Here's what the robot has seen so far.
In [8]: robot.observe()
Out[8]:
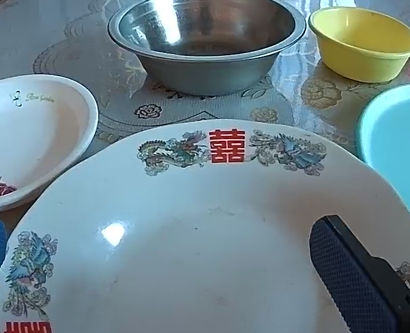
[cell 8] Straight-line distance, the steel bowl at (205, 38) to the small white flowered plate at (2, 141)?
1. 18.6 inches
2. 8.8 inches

2. 8.8 inches

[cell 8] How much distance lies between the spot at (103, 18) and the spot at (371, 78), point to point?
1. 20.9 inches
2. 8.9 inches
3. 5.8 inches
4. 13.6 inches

4. 13.6 inches

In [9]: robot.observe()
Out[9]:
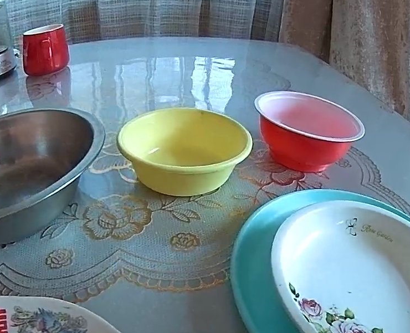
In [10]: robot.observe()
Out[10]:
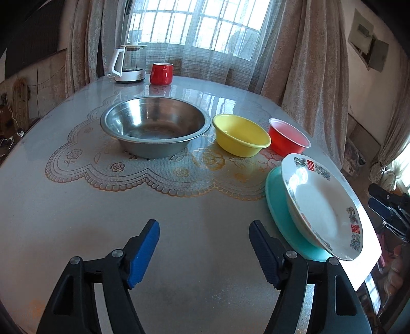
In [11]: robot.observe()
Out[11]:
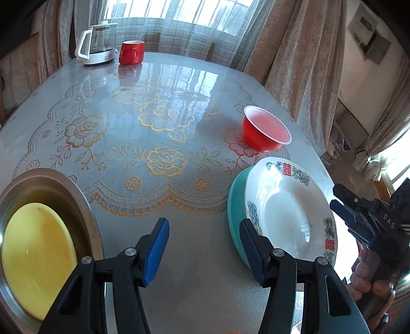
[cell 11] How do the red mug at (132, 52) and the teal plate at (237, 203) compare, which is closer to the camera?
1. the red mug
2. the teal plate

2. the teal plate

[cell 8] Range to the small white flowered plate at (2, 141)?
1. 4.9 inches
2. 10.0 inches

2. 10.0 inches

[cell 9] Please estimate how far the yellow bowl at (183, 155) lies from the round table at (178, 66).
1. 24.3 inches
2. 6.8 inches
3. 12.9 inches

3. 12.9 inches

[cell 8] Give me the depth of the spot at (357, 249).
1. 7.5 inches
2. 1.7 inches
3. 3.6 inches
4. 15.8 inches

3. 3.6 inches

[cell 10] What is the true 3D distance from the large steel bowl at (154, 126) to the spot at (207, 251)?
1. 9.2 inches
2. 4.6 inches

1. 9.2 inches

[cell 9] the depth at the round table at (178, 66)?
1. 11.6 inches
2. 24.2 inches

2. 24.2 inches

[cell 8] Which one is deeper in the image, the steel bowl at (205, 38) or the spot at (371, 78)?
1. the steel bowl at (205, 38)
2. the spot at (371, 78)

1. the steel bowl at (205, 38)

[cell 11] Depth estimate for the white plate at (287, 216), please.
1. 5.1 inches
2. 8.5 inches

2. 8.5 inches

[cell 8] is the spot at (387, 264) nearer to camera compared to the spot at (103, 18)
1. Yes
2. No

1. Yes

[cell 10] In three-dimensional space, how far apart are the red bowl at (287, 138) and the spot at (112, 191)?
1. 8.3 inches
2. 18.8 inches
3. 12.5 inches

3. 12.5 inches

